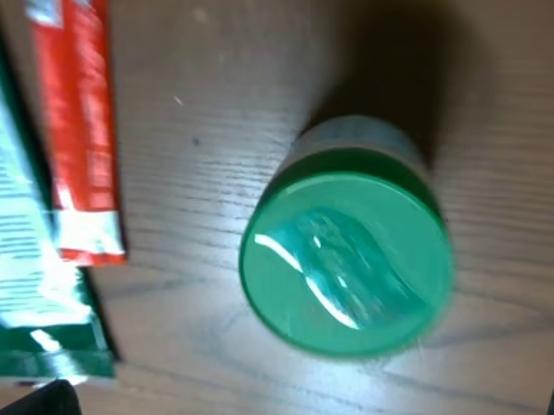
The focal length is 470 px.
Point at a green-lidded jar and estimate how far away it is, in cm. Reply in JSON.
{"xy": [347, 255], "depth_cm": 13.5}
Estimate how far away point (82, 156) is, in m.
0.22
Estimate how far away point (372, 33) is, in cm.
18.7
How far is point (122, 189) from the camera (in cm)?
23.3
